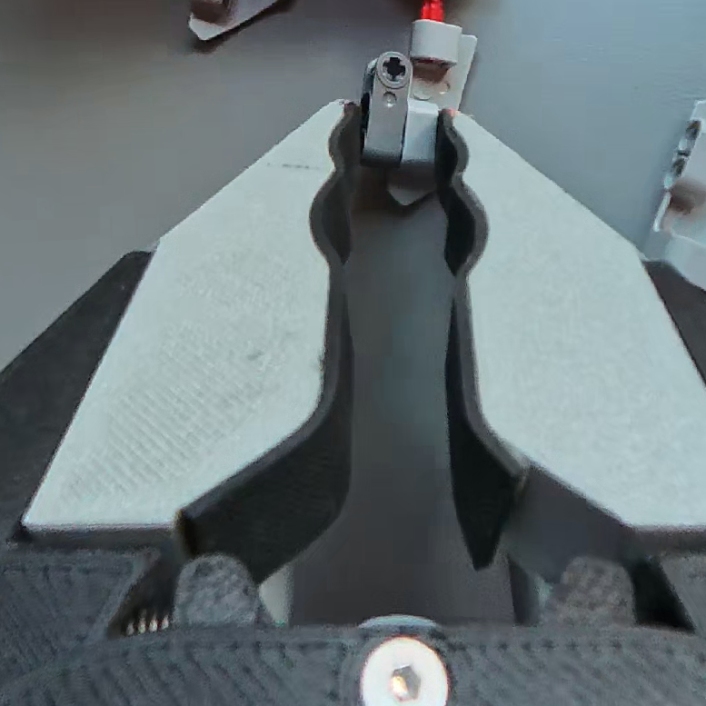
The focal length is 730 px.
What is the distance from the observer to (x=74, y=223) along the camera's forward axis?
0.571 ft

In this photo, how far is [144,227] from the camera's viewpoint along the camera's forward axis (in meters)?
0.17

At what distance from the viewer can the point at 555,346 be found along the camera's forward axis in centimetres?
8.2

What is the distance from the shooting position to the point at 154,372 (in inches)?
3.24

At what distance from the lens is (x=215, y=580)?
0.215 feet

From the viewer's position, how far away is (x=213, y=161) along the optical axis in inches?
6.49

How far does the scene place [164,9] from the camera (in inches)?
6.62
